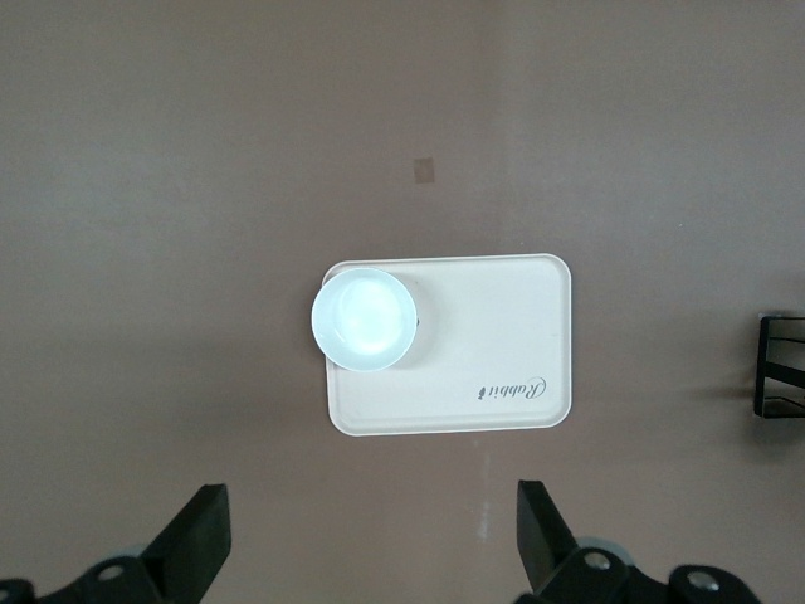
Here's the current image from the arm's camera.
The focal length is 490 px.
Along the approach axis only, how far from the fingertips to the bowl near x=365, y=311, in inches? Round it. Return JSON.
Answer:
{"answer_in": 17}
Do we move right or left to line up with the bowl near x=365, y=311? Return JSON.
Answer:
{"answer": "left"}
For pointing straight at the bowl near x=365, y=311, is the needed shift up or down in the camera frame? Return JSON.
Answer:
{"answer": "up"}
